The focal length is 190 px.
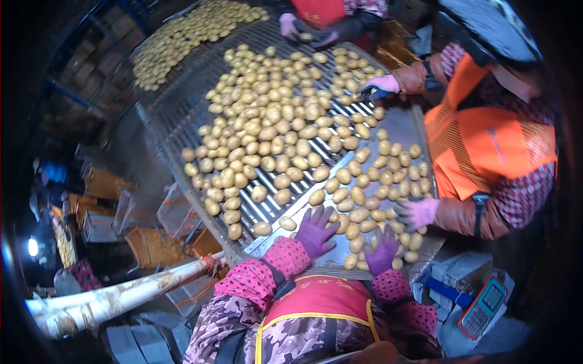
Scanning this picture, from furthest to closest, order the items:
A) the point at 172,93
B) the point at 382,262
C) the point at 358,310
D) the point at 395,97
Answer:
the point at 172,93, the point at 395,97, the point at 382,262, the point at 358,310

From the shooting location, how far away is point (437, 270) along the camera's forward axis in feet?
2.591

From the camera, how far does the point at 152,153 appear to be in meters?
1.494

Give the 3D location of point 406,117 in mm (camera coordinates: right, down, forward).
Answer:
(496, -279, 621)

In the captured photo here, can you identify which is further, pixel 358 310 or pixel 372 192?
pixel 372 192

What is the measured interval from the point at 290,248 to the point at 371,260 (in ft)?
0.827

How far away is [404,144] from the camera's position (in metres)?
0.596

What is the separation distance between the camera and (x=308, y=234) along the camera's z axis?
0.525 m

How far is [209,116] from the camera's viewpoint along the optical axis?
2.492 ft

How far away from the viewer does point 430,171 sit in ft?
1.818

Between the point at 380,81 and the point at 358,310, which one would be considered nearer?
the point at 358,310

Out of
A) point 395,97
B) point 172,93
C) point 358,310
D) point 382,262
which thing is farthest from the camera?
point 172,93

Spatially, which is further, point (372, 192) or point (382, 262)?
point (372, 192)

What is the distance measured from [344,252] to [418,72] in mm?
670

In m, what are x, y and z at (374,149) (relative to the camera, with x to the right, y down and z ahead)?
(0.328, -0.132, 0.635)

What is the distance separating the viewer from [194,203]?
602mm

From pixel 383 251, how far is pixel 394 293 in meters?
0.144

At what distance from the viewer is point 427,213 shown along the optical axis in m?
0.470

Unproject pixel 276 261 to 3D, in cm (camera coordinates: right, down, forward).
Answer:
(-2.5, 19.0, 43.1)

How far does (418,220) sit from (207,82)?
107.7 cm

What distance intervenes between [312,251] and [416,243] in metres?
0.391

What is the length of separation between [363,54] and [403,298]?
0.930 metres

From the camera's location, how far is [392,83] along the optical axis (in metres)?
0.478
